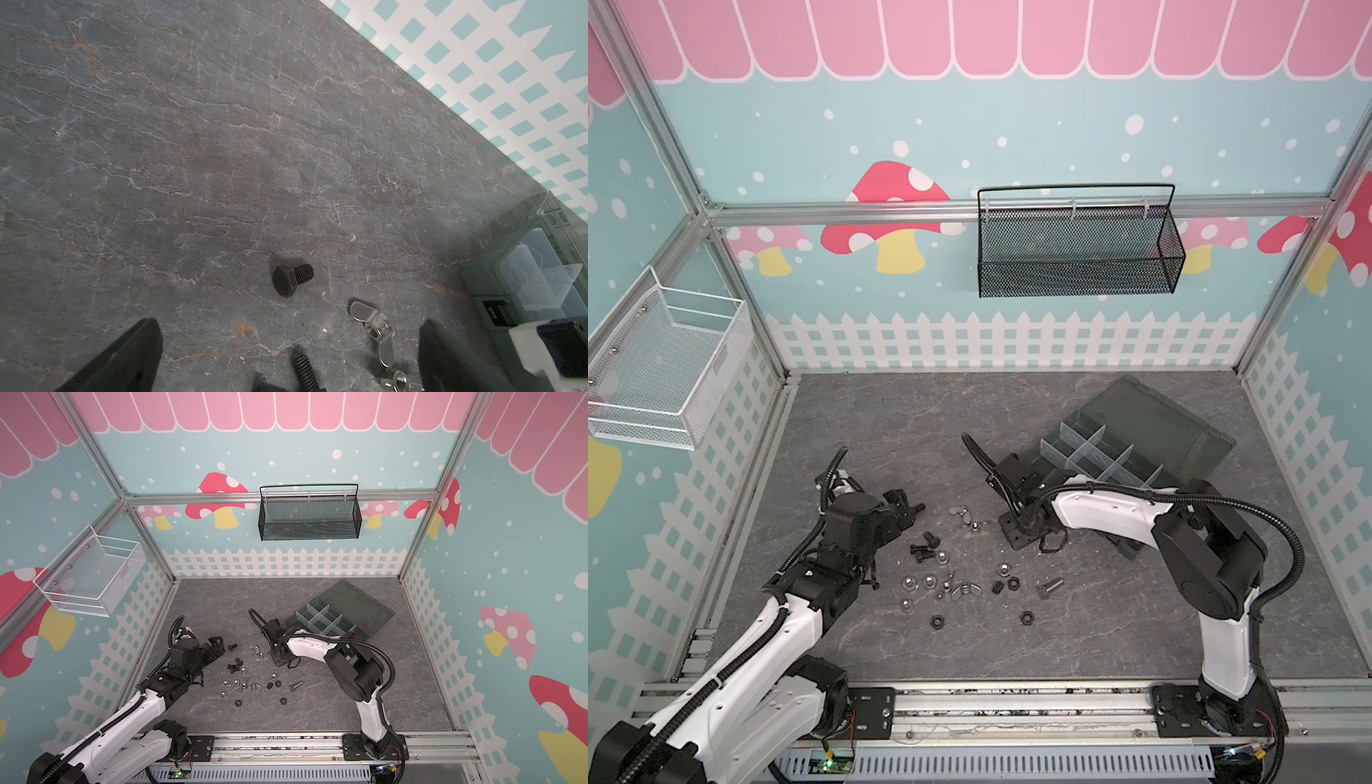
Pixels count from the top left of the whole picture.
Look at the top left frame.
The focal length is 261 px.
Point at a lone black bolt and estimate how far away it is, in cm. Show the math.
Position in the image: (292, 281)
Opposite edges: (275, 288), (305, 263)
Size in the image = √((305 − 275)² + (288 − 263)²) = 39 px
Actual size ≈ 3.2 cm
Depth = focal length × actual size / size in the image = 261 × 3.2 / 39 = 21.4 cm
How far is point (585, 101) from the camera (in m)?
0.455
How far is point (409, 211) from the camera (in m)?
0.335
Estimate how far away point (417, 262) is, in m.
0.307
